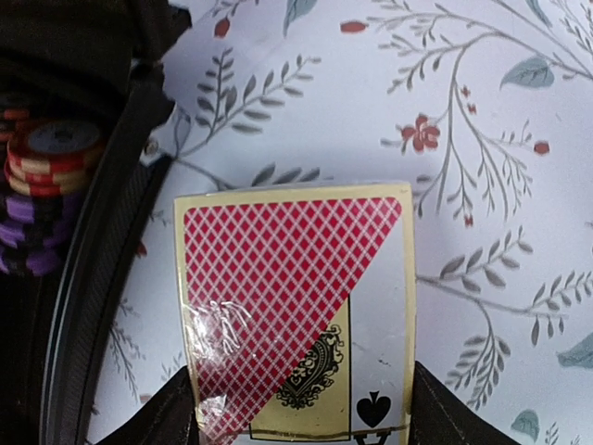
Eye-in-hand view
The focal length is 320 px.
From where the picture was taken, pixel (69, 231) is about 3.1 inches away.
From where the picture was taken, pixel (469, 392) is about 3.6 inches away.
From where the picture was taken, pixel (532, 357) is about 3.5 inches away.
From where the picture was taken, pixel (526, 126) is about 3.7 inches away.
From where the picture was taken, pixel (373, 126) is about 3.9 inches away.
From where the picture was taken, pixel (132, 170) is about 3.3 inches away.
